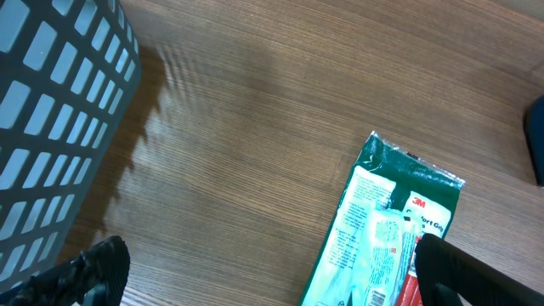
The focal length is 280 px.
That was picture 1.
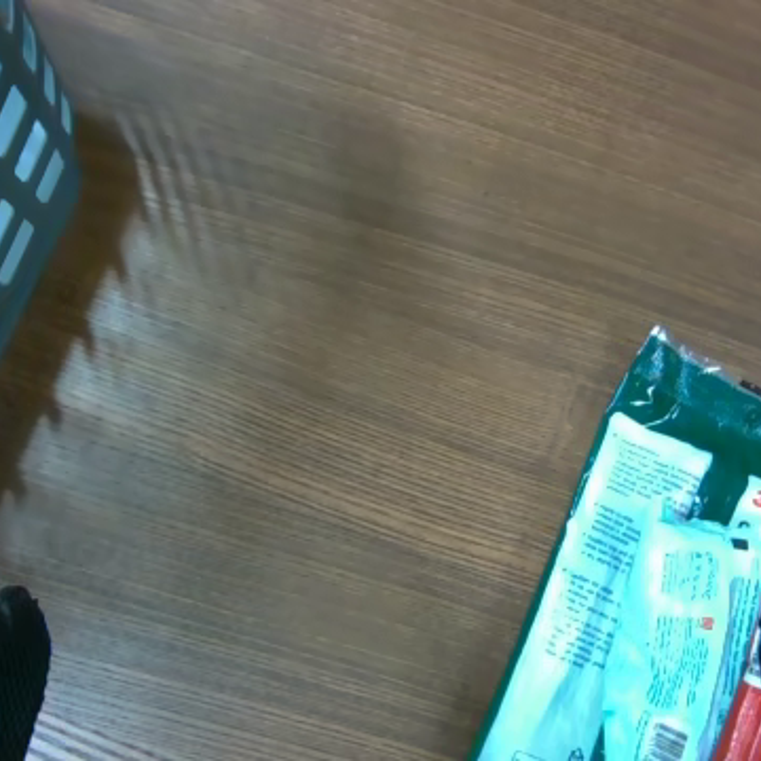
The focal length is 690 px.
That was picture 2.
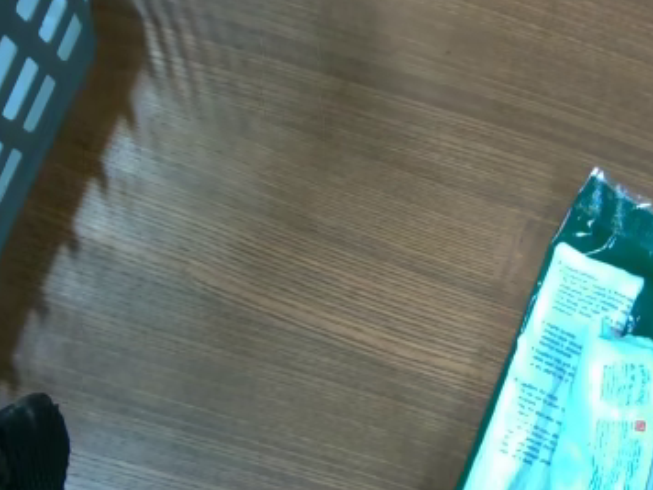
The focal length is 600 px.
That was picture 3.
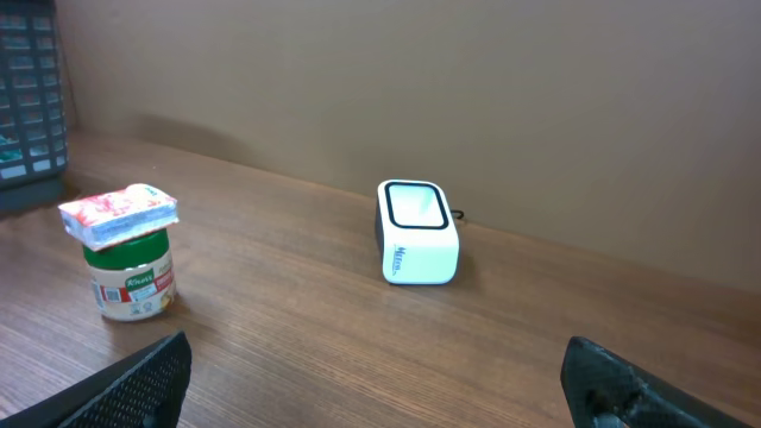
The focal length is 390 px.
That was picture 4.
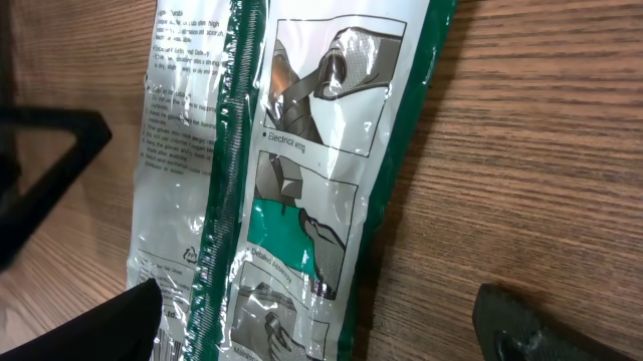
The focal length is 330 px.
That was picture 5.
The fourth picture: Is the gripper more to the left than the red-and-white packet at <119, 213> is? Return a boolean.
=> False
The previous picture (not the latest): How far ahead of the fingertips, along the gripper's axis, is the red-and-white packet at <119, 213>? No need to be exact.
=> 21 cm.
